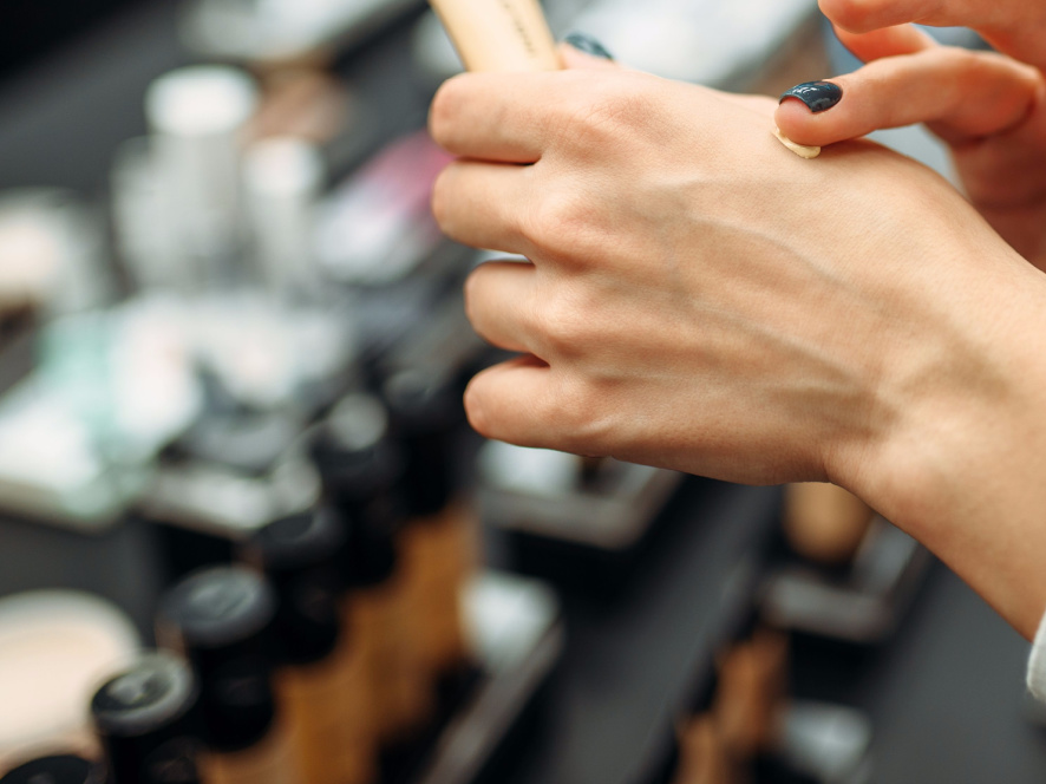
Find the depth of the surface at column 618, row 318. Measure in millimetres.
526 mm
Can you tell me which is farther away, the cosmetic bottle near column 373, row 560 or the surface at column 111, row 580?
the surface at column 111, row 580
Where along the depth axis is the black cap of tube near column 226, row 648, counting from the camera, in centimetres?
57.4 cm
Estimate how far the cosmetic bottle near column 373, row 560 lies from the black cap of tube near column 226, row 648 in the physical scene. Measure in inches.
2.9 in
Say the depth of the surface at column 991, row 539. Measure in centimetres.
48.8 cm
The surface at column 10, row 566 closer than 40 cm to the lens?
nope
